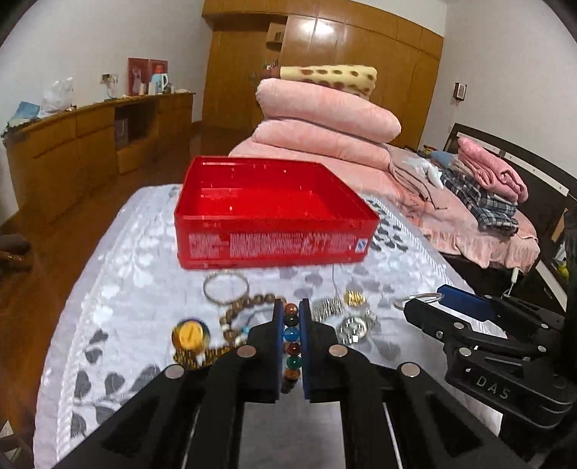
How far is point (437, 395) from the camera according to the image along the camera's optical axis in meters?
0.046

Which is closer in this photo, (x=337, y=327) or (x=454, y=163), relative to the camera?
(x=337, y=327)

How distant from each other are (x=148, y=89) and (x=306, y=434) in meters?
2.471

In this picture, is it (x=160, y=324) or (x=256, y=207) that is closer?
(x=160, y=324)

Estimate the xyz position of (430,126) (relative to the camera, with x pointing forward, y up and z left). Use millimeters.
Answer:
(2690, 1603, -2049)

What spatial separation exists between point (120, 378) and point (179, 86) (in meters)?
3.493

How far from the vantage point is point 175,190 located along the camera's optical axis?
39.9 cm

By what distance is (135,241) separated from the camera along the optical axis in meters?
0.263

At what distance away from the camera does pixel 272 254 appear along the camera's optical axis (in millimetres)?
260

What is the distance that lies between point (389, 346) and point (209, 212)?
0.312 meters

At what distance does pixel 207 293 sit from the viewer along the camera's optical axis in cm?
22.3

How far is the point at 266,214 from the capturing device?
1.248 feet

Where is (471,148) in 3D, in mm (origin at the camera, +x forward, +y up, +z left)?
(907, 476, -972)

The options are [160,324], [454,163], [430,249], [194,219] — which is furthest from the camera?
[454,163]

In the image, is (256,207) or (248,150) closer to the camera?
(256,207)

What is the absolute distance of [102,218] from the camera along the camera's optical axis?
1.033m

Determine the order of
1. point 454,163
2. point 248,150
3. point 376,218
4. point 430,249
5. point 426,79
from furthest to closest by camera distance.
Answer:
1. point 426,79
2. point 454,163
3. point 248,150
4. point 430,249
5. point 376,218

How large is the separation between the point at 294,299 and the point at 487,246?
1.153 m

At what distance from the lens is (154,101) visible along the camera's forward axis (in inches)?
63.90

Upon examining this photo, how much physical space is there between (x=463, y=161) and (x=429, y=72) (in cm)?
268.4

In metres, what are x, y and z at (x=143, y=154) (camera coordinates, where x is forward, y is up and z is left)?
(1.636, 0.698, 1.231)

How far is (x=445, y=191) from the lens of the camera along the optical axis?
0.978 meters

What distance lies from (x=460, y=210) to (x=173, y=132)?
8.379ft
